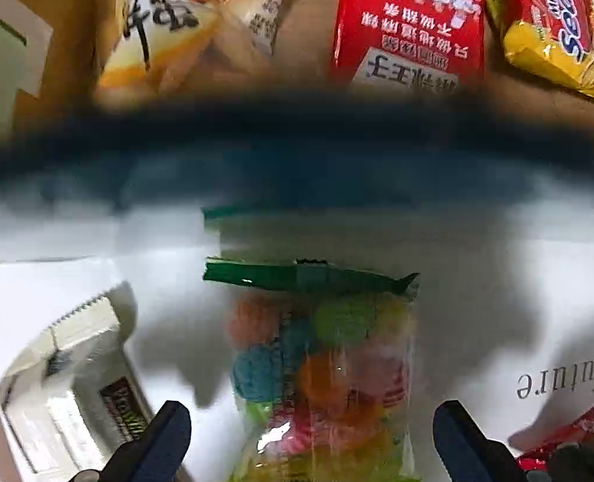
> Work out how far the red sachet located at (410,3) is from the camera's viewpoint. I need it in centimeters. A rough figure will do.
10
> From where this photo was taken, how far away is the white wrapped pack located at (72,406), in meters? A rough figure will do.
0.10
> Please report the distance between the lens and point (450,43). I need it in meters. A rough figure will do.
0.10
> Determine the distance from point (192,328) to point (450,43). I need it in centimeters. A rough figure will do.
14
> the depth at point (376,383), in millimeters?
111
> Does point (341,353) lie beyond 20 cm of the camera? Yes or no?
No
